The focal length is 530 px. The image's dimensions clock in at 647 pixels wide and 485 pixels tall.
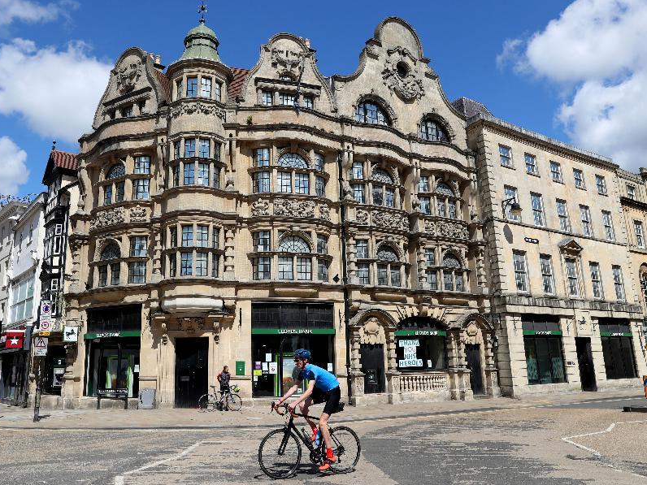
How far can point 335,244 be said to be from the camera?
26414 millimetres

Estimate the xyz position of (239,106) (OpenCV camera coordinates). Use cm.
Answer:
(-416, -670, 2609)

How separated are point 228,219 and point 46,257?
1203cm

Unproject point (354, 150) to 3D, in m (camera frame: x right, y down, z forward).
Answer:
(1.59, -4.77, 27.87)

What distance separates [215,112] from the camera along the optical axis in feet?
83.4

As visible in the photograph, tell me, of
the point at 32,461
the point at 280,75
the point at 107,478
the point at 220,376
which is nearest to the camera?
the point at 107,478

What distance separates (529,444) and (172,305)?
50.5ft

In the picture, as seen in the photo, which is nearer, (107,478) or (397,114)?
(107,478)

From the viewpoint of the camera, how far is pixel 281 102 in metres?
27.5

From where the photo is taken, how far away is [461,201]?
1255 inches

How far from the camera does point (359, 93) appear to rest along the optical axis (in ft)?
96.5

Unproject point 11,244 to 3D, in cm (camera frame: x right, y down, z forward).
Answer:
(-2222, 11, 3664)

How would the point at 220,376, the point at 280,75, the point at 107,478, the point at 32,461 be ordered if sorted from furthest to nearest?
the point at 280,75 > the point at 220,376 > the point at 32,461 > the point at 107,478

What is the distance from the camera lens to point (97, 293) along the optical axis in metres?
24.9

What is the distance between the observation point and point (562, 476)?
333 inches

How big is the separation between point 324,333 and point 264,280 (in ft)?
12.3

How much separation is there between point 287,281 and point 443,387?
9949 mm

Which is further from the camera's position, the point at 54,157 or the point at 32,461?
the point at 54,157

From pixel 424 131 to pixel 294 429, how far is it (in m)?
25.9

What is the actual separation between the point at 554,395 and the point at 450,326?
7339mm

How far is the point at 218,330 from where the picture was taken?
2337cm

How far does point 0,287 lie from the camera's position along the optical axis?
123 feet

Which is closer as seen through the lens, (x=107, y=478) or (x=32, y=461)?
(x=107, y=478)
